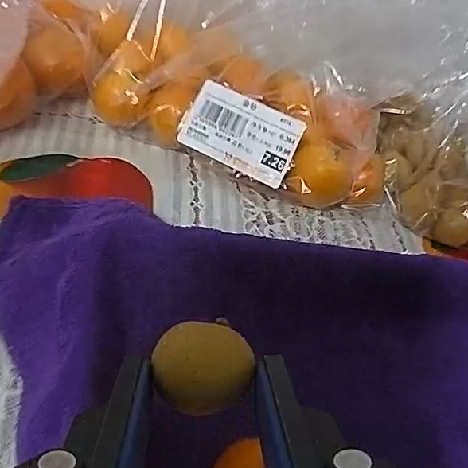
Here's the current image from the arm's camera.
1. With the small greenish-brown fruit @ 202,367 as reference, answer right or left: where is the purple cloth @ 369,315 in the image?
right
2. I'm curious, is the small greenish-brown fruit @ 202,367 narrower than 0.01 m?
No.
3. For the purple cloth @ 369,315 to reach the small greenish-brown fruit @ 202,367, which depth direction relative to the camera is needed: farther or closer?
closer
